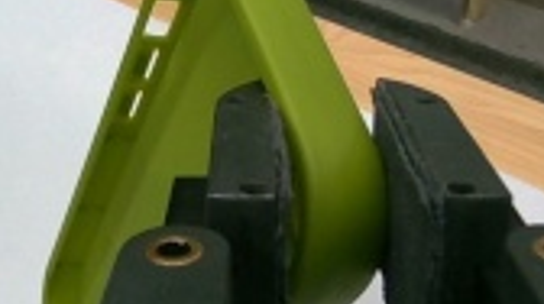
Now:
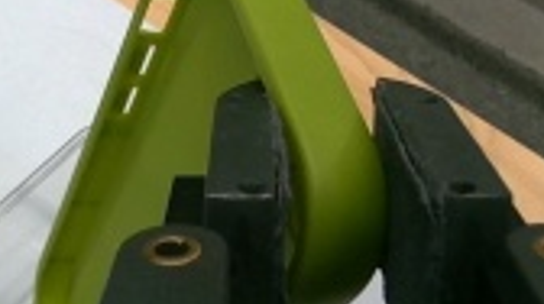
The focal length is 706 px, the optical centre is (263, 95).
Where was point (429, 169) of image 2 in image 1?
on the gripper
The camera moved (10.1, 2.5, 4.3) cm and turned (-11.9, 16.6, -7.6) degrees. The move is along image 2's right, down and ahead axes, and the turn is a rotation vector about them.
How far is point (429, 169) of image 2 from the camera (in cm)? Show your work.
In image 1: it moves with the camera, so can't triangulate
Depth ≈ 7.9 cm
